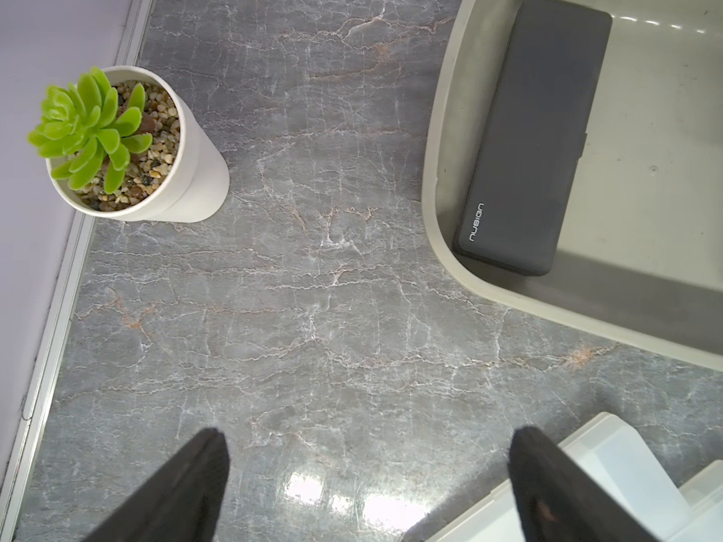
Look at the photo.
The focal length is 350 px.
The side offset from the fingertips to the small succulent pot at column 123, row 144 works out to 5.5 inches left.
